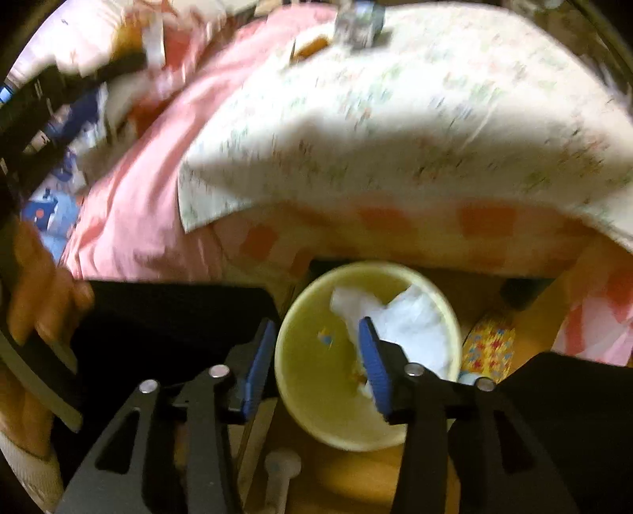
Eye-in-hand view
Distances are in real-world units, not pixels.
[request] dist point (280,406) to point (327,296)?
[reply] 0.356 m
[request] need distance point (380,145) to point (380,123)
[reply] 0.016 m
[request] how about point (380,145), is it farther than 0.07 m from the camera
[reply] yes
